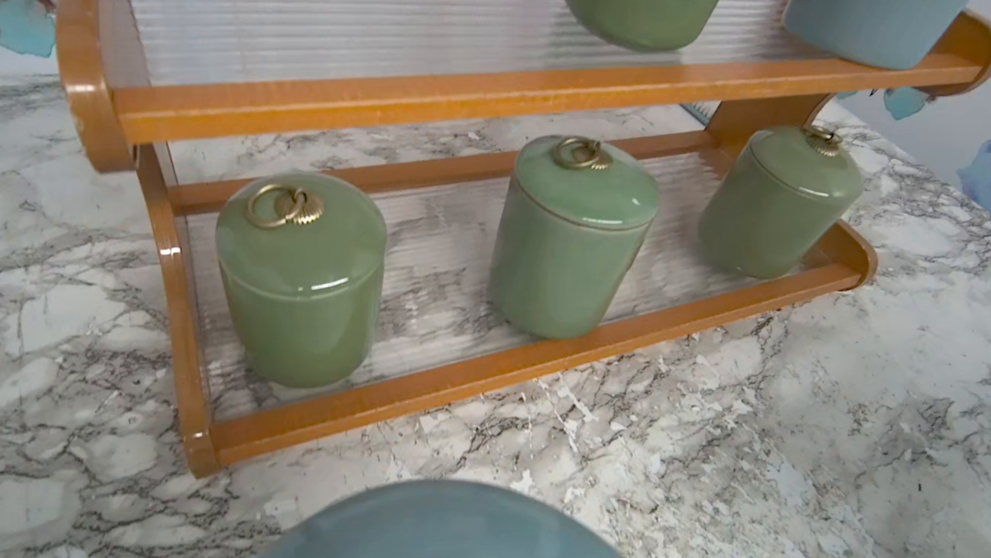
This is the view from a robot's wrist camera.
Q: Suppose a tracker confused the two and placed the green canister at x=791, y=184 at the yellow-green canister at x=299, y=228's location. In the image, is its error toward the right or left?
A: Left.
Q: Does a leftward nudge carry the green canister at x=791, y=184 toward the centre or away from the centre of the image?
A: Toward the centre.
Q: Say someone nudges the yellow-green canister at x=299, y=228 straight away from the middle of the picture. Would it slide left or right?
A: Left.
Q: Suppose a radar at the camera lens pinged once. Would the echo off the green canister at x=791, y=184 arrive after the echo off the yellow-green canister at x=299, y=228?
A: Yes.
